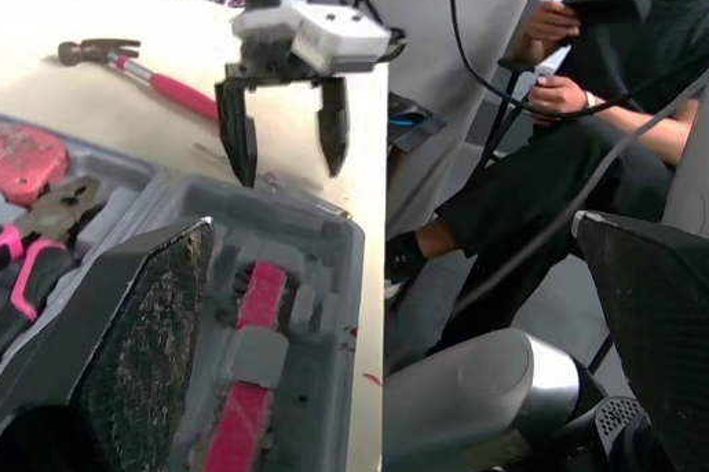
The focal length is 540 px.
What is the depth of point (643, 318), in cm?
8.3
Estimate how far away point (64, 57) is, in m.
0.440
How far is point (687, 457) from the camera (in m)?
0.073
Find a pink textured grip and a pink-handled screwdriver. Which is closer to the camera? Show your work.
Pink textured grip: pixel (233, 449), depth ≈ 19.3 cm
Pink-handled screwdriver: pixel (112, 52), depth ≈ 46.5 cm
Depths: 19.3 < 46.5
Closer to the camera: pink textured grip
